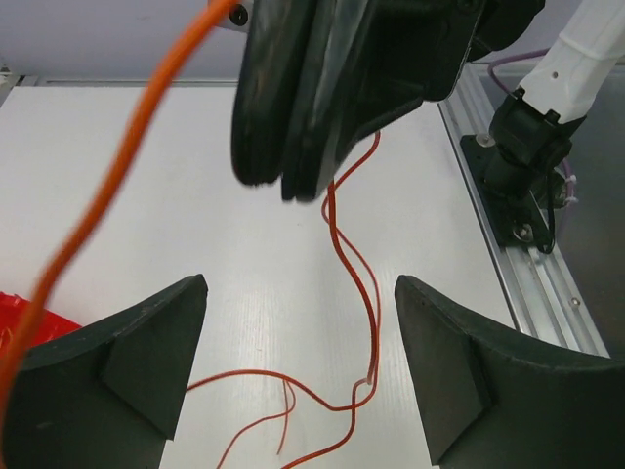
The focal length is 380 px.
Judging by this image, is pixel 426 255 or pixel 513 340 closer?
pixel 513 340

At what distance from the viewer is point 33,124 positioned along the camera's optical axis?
0.575m

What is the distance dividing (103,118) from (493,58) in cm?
69.8

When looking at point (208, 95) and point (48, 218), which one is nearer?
point (48, 218)

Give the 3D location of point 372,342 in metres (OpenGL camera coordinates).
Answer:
(0.062, -0.110, -0.411)

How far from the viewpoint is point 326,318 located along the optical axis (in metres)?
0.426

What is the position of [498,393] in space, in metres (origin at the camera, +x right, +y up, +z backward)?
(0.032, -0.027, -0.066)

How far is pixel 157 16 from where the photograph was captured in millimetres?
611

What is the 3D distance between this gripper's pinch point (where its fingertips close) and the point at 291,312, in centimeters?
28.7

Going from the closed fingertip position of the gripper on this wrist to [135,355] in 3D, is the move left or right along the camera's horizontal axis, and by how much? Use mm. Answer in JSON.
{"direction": "left", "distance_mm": 37}

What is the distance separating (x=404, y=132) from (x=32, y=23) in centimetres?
62.2

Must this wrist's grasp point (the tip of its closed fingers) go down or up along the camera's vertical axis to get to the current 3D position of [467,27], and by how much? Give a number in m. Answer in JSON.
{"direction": "up", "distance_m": 0.075}

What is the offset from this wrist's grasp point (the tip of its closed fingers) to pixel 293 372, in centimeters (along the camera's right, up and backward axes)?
(-1.7, -12.0, -24.2)

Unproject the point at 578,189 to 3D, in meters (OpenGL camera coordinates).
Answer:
(0.386, 0.074, -0.554)

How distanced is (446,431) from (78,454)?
0.080 m

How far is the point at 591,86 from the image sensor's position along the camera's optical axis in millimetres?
380

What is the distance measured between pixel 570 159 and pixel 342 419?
52.7cm

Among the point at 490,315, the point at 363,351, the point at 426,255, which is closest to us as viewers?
the point at 363,351

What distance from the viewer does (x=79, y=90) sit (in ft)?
2.049

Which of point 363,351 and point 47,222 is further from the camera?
point 47,222

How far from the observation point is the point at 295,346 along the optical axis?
0.407 meters

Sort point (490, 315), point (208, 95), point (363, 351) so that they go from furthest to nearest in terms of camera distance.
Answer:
1. point (208, 95)
2. point (490, 315)
3. point (363, 351)

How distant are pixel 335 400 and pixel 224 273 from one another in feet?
0.622

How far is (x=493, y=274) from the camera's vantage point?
46.7 centimetres

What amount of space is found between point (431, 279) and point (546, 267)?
15.2 centimetres

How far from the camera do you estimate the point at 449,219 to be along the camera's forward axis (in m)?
0.512

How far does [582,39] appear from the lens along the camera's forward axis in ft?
1.174
